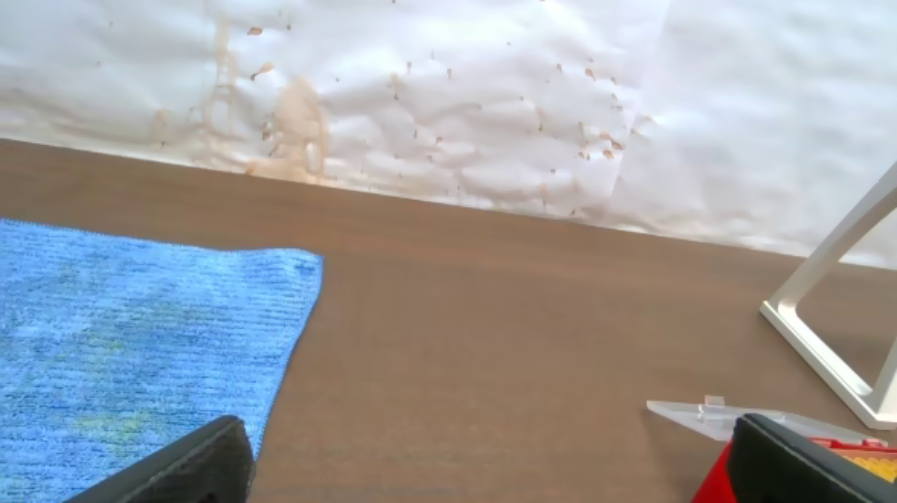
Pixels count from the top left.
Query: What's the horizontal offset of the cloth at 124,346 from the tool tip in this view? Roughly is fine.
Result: 0.24 meters left.
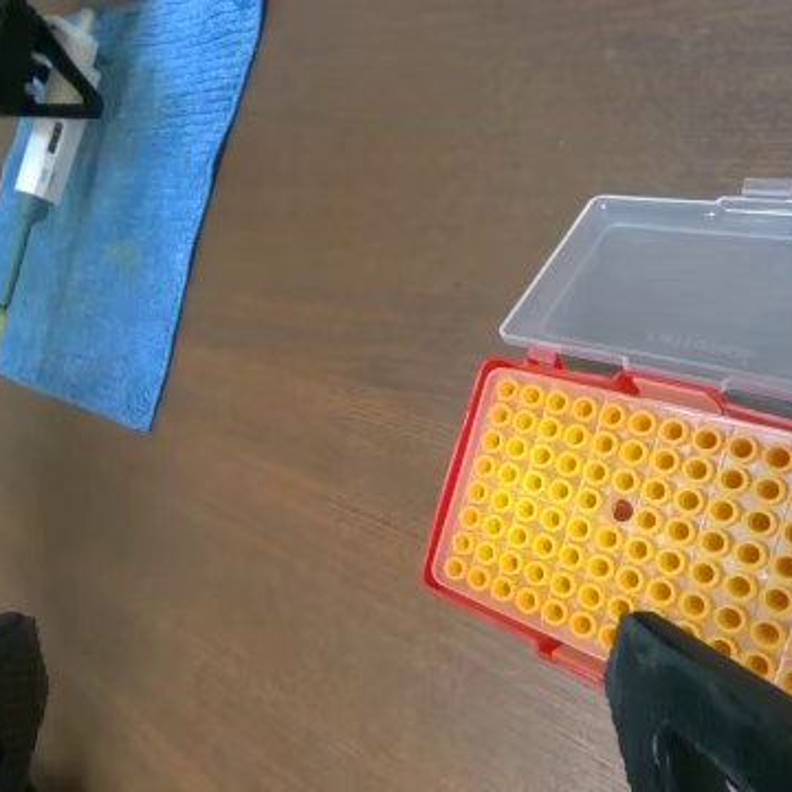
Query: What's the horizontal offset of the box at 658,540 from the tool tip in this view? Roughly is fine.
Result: 0.10 meters right.
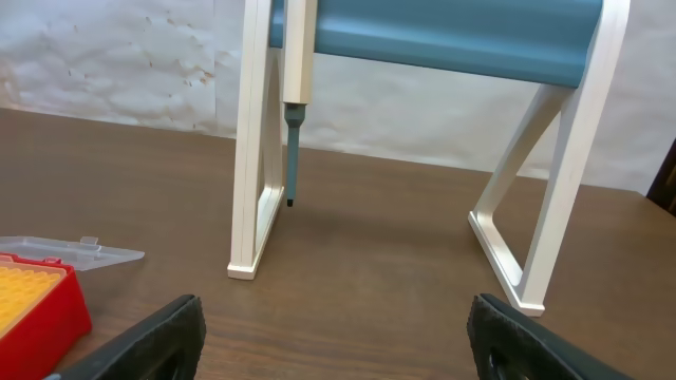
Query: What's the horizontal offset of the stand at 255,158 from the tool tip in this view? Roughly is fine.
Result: 0.08 meters left.
